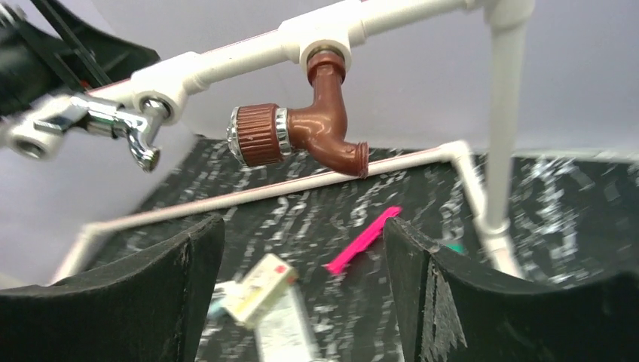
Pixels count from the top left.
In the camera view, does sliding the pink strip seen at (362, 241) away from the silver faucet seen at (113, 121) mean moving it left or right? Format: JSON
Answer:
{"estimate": "right"}
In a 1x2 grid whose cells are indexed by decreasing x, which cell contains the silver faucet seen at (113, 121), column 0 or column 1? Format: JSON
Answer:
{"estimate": "column 1"}
